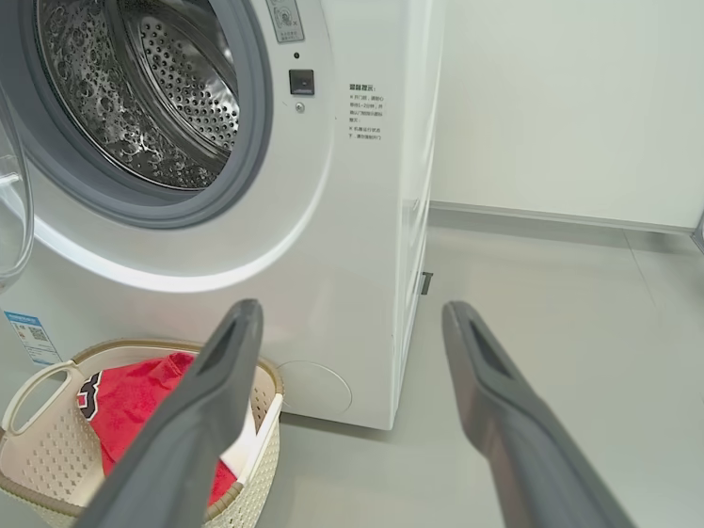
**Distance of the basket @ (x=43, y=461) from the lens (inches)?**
18.9 in

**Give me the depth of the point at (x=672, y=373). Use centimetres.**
70.8 cm

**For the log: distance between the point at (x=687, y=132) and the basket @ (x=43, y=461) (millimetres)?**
1146 mm

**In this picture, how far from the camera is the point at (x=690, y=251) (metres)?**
1.028 m

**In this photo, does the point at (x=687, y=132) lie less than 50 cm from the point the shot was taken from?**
No

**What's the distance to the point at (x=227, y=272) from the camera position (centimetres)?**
51.5 cm

